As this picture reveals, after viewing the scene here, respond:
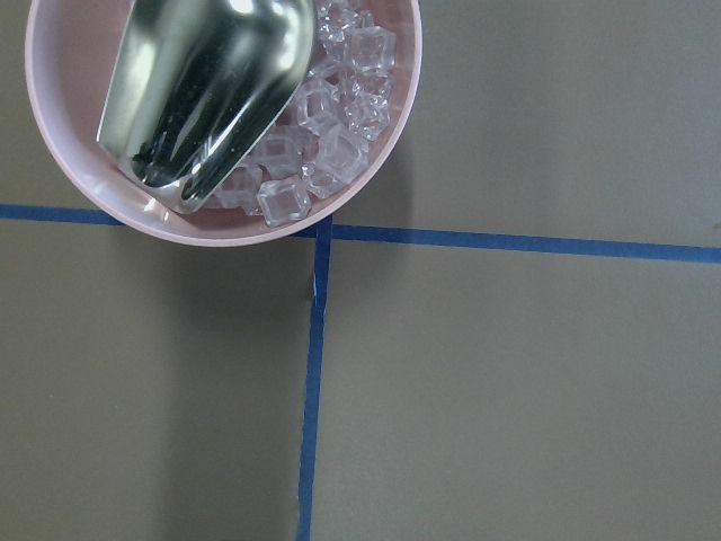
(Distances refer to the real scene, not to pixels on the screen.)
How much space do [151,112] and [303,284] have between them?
14.0cm

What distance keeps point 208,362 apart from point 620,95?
0.33m

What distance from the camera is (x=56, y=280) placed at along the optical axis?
358 mm

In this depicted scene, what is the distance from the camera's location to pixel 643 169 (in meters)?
0.34

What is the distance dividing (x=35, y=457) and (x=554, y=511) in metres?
0.35

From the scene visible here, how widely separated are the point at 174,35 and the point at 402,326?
0.711 feet

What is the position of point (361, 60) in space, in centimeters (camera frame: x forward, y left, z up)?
(30.0, 0.1, 12.0)

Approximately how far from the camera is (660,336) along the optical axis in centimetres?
34.3

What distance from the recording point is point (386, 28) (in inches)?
11.65

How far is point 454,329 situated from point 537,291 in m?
0.06

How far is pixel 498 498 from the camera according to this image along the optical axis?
1.128 ft

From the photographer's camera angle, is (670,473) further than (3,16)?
No

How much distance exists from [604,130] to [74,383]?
396 millimetres

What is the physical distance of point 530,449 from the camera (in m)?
0.34

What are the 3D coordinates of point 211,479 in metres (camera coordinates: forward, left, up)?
(0.351, 0.102, -0.142)

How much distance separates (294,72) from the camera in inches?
10.42

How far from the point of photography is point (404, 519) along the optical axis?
0.35 metres

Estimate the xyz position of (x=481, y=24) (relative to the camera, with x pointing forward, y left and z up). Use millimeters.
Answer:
(351, -81, 165)

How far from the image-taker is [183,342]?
1.160 feet
